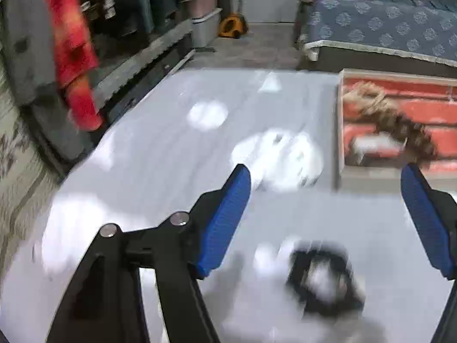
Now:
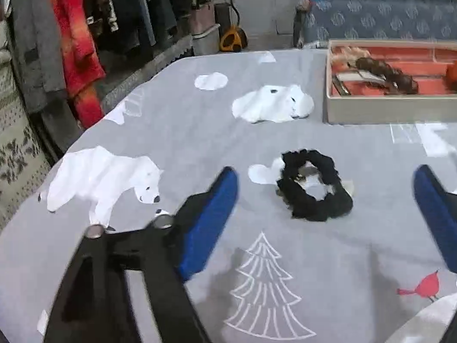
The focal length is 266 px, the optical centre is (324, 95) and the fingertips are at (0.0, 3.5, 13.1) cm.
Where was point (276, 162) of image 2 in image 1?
[283, 246]
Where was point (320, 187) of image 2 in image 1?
[331, 288]
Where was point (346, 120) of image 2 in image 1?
[358, 189]
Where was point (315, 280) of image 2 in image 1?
out of view
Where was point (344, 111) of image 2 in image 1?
[358, 183]
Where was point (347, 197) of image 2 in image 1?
[359, 299]
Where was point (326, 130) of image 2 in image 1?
[337, 205]
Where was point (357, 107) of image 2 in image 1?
[371, 184]
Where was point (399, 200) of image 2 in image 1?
[410, 295]
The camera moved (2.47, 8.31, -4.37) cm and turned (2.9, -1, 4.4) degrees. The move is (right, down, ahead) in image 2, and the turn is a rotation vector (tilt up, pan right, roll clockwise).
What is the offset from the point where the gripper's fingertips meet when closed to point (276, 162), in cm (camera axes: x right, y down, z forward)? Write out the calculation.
Match in image 1: (283, 246)
Lens distortion: too large to triangulate
Estimated depth ~ 24.8 cm
Right of the camera ~ -4.6 cm
Down from the camera ~ 6.4 cm
Offset = (right, down, depth) - fingertips = (-4.6, 6.4, 24.8) - (0.0, 3.5, 13.1) = (-4.6, 2.9, 11.7) cm
Between the fingers? no
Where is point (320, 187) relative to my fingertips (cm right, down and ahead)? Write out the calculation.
Match in image 1: (331, 288)
Lens distortion: too large to triangulate
Estimated depth ~ 21.9 cm
Right of the camera ~ -0.4 cm
Down from the camera ~ 7.9 cm
Offset = (right, down, depth) - fingertips = (-0.4, 7.9, 21.9) - (0.0, 3.5, 13.1) = (-0.4, 4.4, 8.8) cm
Between the fingers? no
